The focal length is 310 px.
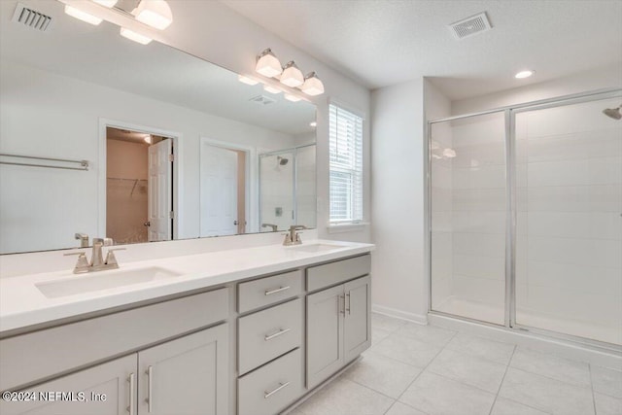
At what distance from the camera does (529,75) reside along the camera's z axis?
2.95 meters

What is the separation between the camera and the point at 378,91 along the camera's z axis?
10.6ft

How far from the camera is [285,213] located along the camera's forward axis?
234 cm

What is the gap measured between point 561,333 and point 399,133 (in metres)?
2.16

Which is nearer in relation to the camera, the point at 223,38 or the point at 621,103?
the point at 223,38

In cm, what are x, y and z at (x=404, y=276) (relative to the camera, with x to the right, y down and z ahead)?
(94, 69, 306)

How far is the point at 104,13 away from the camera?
1.42 meters

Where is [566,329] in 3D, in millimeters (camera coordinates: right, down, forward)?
(2110, 1013, 2529)

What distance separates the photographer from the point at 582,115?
2.73m

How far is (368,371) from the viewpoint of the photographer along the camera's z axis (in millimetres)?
2072

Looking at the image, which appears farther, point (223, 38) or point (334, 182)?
point (334, 182)

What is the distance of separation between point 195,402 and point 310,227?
155cm

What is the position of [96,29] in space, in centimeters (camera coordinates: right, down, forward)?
(-100, -83, 142)

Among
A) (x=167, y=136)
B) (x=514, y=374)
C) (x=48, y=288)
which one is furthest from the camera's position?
(x=514, y=374)

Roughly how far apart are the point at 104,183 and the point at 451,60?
275cm

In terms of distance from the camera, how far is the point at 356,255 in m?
2.04

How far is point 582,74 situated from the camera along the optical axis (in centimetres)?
289

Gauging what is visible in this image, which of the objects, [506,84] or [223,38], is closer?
[223,38]

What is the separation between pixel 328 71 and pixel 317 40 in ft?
1.41

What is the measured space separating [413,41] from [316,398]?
2543 millimetres

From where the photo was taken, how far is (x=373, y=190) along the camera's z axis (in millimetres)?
3264

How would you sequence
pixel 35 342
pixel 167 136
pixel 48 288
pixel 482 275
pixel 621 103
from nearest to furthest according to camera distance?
pixel 35 342
pixel 48 288
pixel 167 136
pixel 621 103
pixel 482 275

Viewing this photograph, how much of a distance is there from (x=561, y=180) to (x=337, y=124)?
214cm
